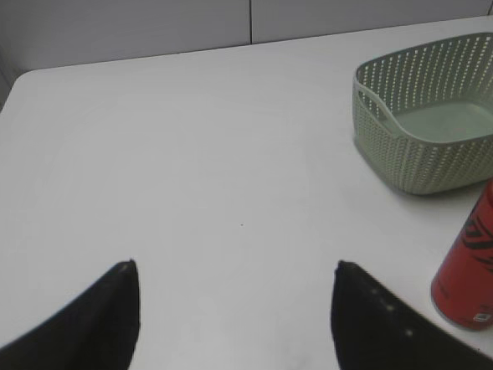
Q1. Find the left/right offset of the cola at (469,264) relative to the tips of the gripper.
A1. Probably 0.170 meters right.

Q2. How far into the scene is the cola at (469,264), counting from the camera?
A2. Around 0.295 meters.

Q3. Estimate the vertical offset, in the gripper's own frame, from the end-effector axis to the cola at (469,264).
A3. Go 0.088 meters down.

